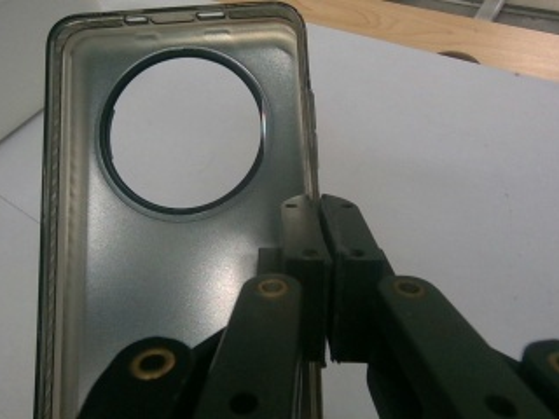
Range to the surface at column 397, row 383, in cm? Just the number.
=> 6.4
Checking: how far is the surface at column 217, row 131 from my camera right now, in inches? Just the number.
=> 12.3
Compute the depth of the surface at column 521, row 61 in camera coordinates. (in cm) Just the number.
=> 34.5
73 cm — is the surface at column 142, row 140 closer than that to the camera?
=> Yes
